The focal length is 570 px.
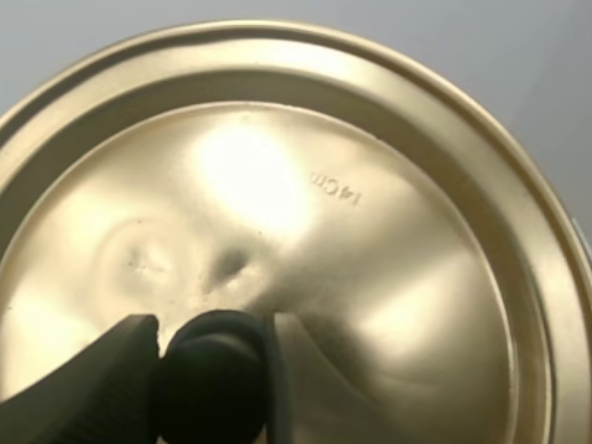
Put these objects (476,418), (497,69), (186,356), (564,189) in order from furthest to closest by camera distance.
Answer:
(564,189), (497,69), (476,418), (186,356)

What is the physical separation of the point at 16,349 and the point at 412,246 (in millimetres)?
105

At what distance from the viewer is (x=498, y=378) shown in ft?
0.443

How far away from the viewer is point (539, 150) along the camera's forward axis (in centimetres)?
55.0

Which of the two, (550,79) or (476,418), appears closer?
(476,418)

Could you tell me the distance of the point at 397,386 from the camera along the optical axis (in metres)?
0.138

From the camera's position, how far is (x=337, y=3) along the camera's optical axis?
453 mm

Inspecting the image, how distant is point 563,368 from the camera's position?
0.127 metres

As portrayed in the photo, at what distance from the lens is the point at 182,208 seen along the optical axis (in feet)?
0.477

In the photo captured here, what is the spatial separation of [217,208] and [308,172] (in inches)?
0.98

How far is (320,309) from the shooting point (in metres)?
0.141

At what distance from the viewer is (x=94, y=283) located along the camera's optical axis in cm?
14.5

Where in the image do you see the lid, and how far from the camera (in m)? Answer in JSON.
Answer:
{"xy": [380, 271], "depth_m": 0.141}

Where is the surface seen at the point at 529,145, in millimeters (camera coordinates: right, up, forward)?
(221, 73, 545)

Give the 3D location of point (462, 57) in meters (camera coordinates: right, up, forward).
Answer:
(0.145, 0.144, 0.496)

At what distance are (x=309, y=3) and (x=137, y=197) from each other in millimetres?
348

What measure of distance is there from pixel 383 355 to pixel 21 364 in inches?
3.65
